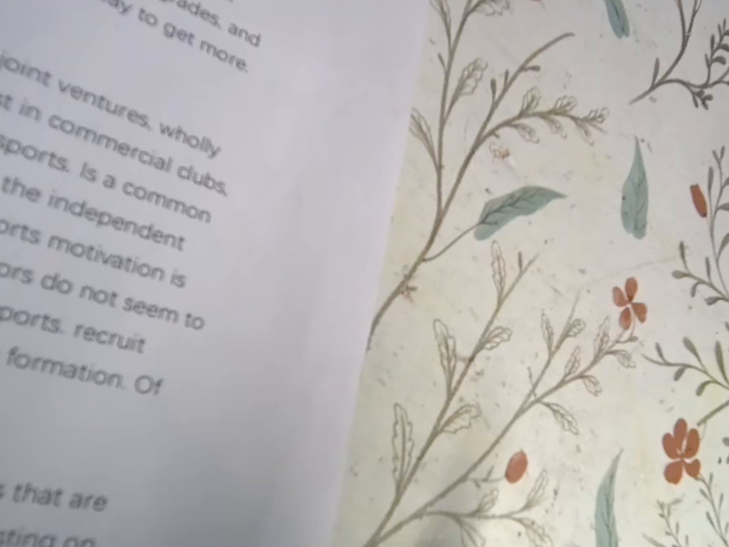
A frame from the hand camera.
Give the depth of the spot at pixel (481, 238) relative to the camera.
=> Roughly 0.142 metres
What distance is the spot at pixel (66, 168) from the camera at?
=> Roughly 0.111 metres
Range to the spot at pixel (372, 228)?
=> Roughly 0.131 metres
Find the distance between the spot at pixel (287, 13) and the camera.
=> Roughly 0.136 metres
